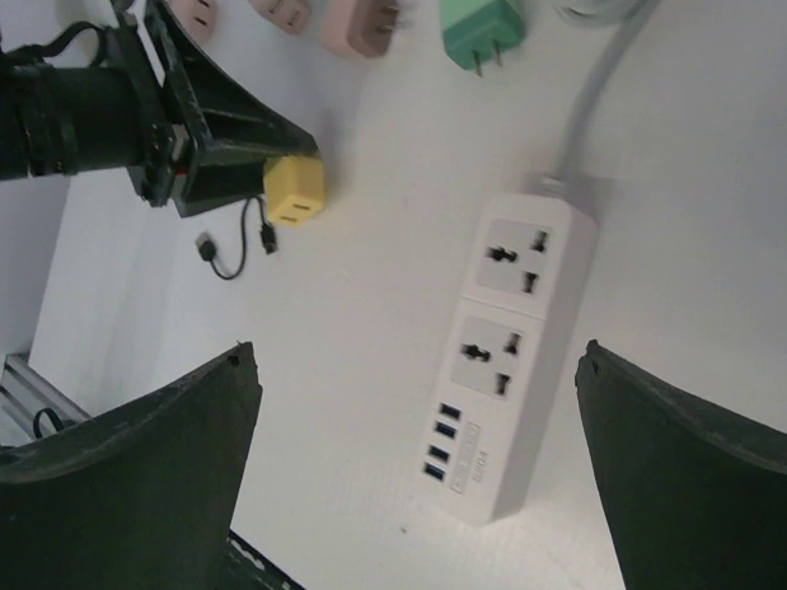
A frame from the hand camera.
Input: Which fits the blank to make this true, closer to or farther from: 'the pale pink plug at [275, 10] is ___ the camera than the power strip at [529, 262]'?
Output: farther from
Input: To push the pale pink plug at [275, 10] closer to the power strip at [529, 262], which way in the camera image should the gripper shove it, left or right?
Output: right
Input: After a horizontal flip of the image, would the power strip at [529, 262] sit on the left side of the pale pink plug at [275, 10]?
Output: yes
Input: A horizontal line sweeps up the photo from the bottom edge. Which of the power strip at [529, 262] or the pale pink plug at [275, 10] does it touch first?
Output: the power strip
